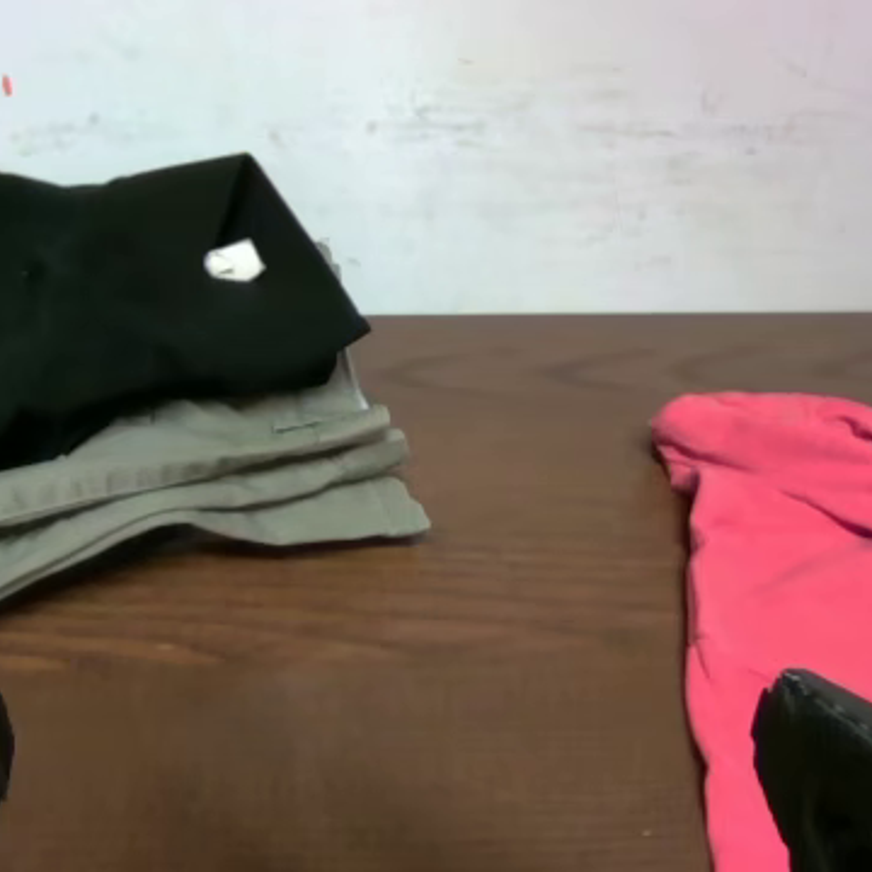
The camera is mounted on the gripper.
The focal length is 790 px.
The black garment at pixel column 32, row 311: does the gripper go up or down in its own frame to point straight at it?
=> Down
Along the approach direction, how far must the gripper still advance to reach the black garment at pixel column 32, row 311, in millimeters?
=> Around 254 mm
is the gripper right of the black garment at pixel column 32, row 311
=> Yes
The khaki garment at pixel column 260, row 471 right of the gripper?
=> No
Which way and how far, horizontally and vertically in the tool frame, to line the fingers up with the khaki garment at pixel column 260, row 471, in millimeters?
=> Left: 57 mm, then down: 98 mm
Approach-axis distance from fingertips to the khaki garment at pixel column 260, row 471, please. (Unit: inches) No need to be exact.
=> Around 10 in
